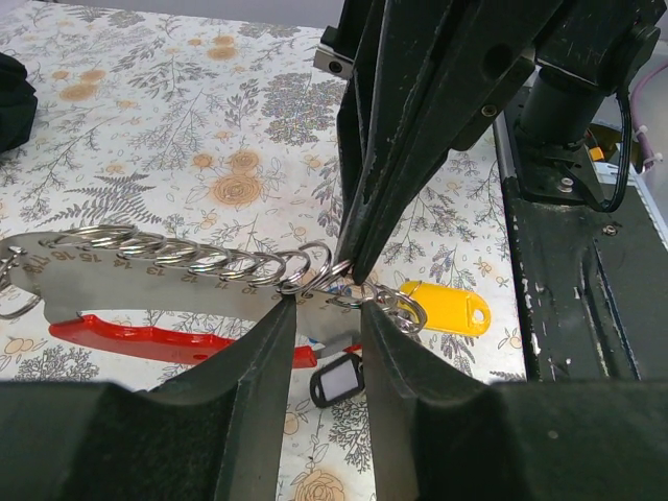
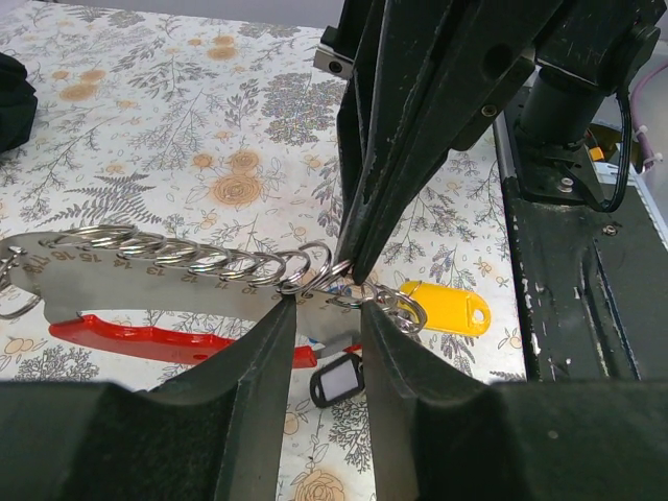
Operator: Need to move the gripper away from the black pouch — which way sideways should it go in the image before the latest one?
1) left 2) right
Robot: 2
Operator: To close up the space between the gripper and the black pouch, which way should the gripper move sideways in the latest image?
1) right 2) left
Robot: 2
